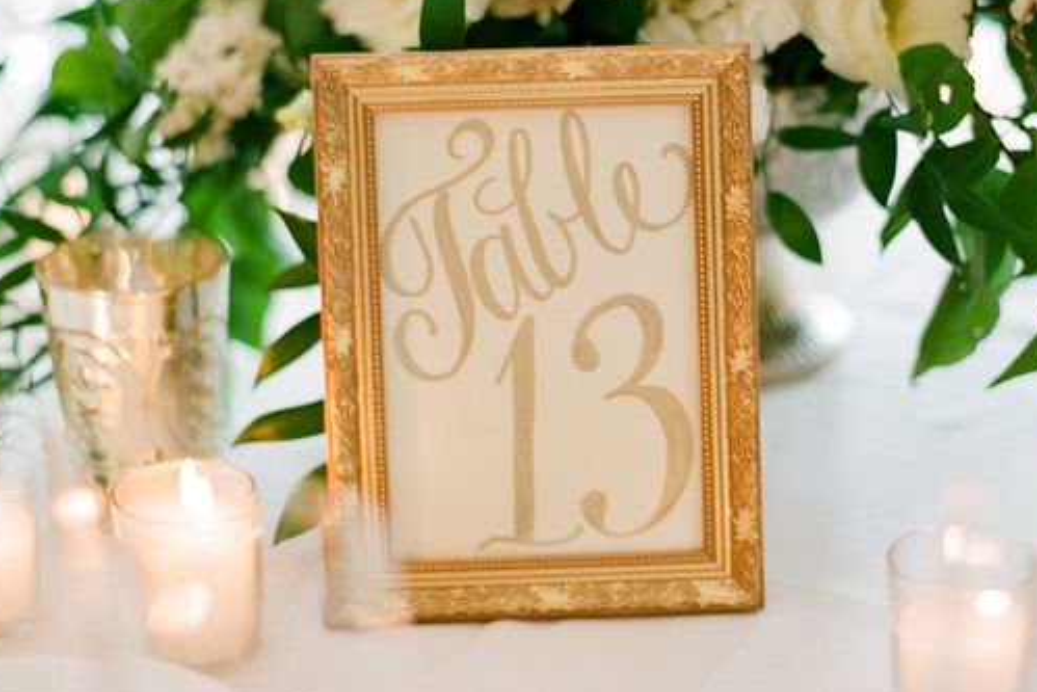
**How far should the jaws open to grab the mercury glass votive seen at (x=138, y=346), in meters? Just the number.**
0.067

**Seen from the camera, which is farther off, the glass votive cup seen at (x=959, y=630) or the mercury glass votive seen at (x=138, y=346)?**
mercury glass votive

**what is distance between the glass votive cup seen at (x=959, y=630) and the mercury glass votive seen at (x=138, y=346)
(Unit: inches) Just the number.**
13.0

